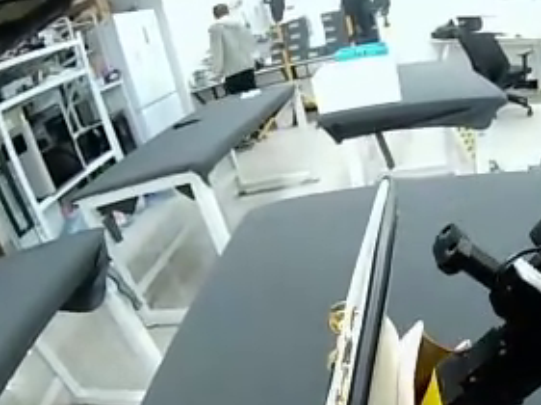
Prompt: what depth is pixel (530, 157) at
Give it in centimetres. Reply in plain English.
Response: The camera depth at pixel (530, 157) is 268 cm.

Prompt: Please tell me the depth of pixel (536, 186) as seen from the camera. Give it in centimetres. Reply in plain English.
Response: The range from the camera to pixel (536, 186) is 64 cm.

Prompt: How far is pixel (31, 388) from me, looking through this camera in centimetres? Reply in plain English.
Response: Pixel (31, 388) appears at a camera distance of 164 cm.

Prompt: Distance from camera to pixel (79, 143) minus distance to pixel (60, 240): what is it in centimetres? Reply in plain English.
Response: Behind pixel (60, 240), at a greater camera distance, sits pixel (79, 143), by 244 cm.

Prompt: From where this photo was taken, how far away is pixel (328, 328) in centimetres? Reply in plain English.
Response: From the lens, pixel (328, 328) is about 47 cm away.

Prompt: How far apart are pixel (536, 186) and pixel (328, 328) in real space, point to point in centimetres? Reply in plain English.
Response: Straight-line distance, pixel (536, 186) to pixel (328, 328): 49 cm.

